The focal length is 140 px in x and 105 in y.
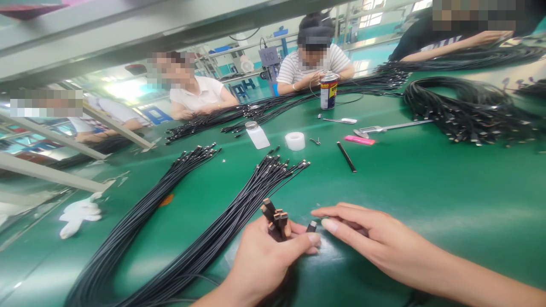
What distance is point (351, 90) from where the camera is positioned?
2.564 ft

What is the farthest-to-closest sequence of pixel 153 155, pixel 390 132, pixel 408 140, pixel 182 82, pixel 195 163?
pixel 182 82 → pixel 153 155 → pixel 195 163 → pixel 390 132 → pixel 408 140

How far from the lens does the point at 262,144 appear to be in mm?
499

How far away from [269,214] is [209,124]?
0.81m

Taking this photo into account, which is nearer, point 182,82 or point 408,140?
point 408,140

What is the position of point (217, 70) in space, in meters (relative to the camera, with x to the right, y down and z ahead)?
(-1.251, -2.434, 2.952)

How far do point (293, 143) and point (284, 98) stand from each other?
0.63 meters

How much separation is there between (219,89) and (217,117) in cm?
36.9

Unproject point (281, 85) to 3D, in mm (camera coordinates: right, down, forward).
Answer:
(44, -650, 959)

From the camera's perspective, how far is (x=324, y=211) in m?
0.20

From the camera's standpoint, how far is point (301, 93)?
36.43 inches

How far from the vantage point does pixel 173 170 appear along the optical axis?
1.577ft

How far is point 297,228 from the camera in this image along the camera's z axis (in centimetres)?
20.5

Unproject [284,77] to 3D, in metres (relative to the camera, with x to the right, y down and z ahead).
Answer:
(0.073, -0.752, 0.996)

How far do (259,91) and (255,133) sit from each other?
5.59m

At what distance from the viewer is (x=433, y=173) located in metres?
0.30

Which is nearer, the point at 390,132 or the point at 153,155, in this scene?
the point at 390,132

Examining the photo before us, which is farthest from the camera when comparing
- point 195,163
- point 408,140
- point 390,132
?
point 195,163

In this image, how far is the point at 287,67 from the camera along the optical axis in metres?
0.94

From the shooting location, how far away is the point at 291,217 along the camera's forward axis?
0.29 meters

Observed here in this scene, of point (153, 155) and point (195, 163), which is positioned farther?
point (153, 155)

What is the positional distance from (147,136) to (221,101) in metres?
0.62

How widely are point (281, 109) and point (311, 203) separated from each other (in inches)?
26.04
